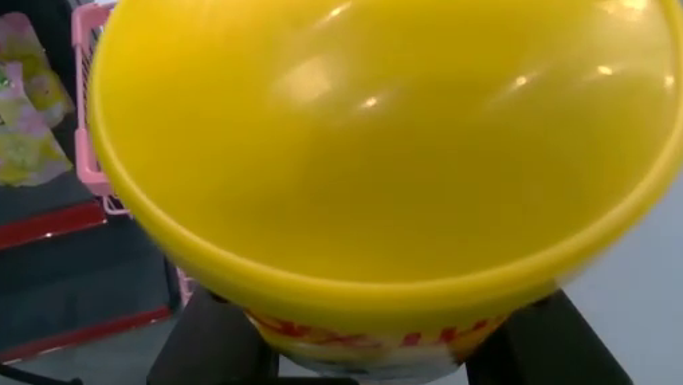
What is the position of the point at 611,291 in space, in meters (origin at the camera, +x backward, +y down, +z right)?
(-1.262, 0.277, 0.751)

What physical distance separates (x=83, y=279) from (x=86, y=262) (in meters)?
0.04

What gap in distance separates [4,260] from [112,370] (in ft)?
1.18

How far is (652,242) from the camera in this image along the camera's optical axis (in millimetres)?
1358

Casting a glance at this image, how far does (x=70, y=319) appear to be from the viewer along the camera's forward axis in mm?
968

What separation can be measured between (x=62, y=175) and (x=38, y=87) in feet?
0.47

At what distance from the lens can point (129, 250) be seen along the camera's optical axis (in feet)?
3.42

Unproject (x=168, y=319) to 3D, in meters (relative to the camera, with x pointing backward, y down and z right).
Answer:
(-1.034, 0.302, -0.410)

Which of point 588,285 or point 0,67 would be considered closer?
point 0,67

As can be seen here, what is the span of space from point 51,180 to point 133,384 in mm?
570

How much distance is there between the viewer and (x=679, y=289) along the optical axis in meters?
1.29

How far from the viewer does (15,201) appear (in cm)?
67.1

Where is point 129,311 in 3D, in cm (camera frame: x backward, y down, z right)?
(-98.8, 27.1, -48.2)

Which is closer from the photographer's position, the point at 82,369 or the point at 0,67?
the point at 0,67

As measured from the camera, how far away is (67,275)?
100.5 cm

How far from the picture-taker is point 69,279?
1.00 metres

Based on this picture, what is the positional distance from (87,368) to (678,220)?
1.71m

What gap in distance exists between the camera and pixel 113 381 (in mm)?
1016

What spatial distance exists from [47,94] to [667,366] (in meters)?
1.52

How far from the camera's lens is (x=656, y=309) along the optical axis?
49.16 inches

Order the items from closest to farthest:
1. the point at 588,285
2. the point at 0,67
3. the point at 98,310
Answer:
the point at 0,67 → the point at 98,310 → the point at 588,285

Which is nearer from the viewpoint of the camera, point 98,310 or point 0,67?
point 0,67

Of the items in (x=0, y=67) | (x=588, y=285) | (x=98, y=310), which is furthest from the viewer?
(x=588, y=285)
